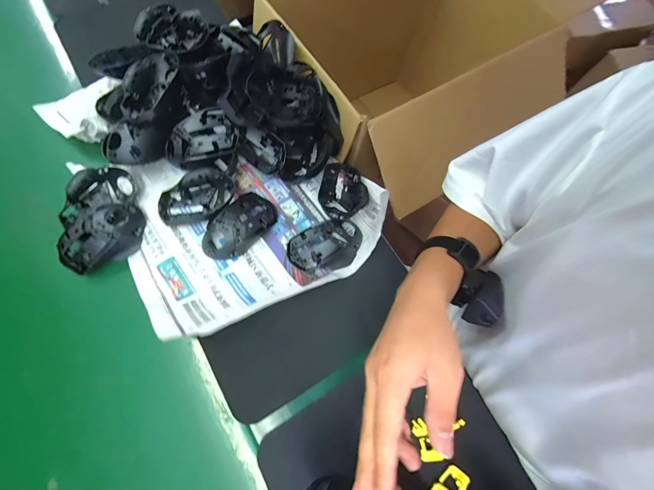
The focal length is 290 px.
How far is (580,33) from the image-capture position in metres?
1.38

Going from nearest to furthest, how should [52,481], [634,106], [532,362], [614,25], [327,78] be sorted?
[634,106]
[532,362]
[52,481]
[327,78]
[614,25]

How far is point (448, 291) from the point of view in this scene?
27.0cm

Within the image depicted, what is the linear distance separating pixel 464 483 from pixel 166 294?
43.8 cm

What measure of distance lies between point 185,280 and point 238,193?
0.15m

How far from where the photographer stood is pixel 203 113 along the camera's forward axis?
0.40 metres

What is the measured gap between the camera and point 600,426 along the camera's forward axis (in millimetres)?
211

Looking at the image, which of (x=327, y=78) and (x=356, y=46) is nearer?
(x=327, y=78)

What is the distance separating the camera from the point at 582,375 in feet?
0.71

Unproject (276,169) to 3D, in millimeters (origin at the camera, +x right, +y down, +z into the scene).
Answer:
(-78, -116, 438)

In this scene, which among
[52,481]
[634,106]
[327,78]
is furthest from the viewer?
[327,78]

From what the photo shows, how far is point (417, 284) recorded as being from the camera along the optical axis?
27.2 centimetres

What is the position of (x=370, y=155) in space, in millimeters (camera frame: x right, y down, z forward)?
(74, -154, 493)

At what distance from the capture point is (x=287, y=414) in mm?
357

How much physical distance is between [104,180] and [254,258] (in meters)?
0.24

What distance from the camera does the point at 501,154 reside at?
28.2 centimetres

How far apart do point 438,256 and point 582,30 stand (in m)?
1.84

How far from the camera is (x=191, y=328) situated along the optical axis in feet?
1.03

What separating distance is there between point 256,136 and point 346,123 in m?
0.15

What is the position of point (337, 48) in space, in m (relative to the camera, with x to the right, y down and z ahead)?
(0.047, -0.893, 1.297)

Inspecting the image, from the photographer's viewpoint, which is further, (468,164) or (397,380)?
(468,164)

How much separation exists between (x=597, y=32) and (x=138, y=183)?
2.08 metres

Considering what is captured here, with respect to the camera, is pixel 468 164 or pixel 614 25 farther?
pixel 614 25
